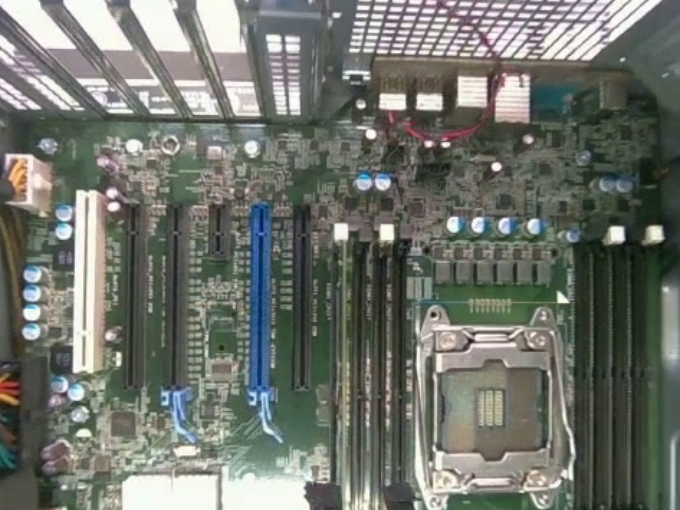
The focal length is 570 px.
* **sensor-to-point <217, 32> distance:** 198 mm
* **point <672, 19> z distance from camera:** 217 mm
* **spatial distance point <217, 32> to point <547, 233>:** 189 mm
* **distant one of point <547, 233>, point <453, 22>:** point <547, 233>
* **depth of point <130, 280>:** 271 mm
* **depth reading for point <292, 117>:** 282 mm
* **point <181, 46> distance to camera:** 208 mm
